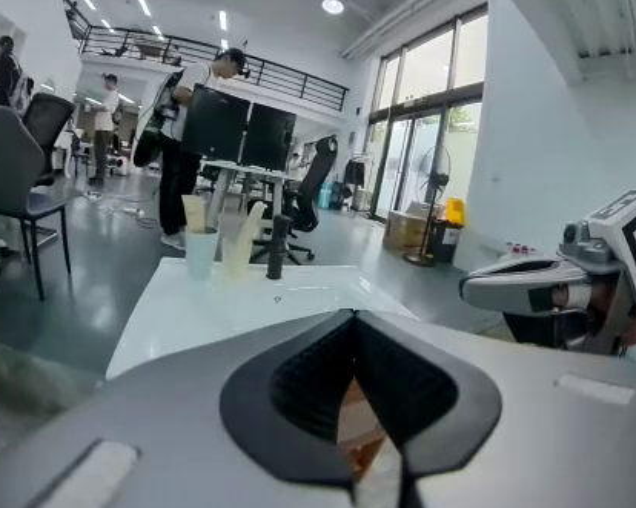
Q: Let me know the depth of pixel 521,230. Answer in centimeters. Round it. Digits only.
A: 196
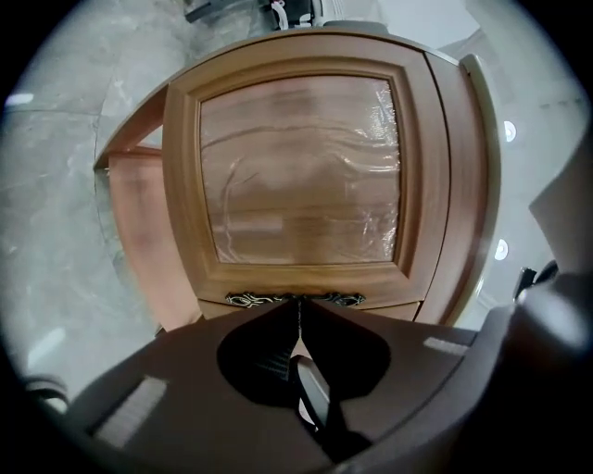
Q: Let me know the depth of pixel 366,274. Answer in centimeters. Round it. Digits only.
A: 17
